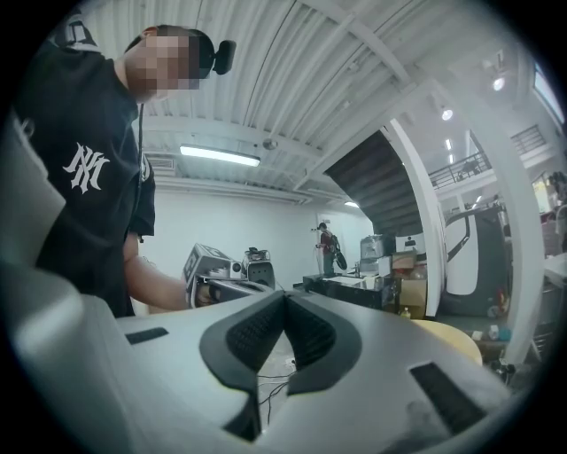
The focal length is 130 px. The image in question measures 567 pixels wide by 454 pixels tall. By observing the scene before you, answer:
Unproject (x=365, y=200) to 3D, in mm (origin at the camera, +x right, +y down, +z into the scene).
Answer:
(1745, -515, 2601)

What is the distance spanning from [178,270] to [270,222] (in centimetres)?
225.9

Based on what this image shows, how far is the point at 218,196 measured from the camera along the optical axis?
9.188 feet

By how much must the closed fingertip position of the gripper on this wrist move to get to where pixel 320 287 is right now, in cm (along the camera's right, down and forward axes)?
(38.2, 60.8, 119.3)

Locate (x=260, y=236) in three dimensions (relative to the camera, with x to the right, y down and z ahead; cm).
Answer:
(-54.4, 26.8, 304.5)

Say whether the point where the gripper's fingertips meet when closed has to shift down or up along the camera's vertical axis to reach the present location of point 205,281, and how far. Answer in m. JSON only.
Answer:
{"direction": "down", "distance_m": 0.033}

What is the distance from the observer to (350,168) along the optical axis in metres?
2.25

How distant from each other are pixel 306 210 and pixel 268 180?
1398 millimetres

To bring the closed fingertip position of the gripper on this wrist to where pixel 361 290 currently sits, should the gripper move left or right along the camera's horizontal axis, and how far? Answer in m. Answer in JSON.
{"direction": "right", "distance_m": 0.586}

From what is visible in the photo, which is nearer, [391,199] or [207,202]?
[391,199]

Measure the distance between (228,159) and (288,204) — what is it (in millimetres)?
2095

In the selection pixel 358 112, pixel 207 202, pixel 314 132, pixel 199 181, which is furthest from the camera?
pixel 207 202

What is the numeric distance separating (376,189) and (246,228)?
284.2 cm

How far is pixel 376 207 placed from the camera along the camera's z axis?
2.57 meters

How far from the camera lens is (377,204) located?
2490 millimetres

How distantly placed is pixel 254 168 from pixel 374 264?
2.92 meters

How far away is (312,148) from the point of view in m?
2.03

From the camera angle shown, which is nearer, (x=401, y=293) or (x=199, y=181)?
(x=401, y=293)

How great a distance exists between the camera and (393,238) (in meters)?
2.19

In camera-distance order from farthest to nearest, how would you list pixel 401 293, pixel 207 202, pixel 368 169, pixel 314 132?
pixel 207 202
pixel 368 169
pixel 314 132
pixel 401 293

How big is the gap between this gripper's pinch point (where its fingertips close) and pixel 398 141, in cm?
195.6

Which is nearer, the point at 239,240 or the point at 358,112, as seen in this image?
the point at 358,112

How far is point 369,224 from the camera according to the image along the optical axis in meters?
5.07

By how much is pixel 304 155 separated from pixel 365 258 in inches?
84.15

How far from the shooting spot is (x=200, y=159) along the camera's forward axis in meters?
2.09

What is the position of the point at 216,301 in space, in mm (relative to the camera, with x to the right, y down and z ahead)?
(-97, 110, 164)

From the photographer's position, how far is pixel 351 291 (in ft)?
3.12
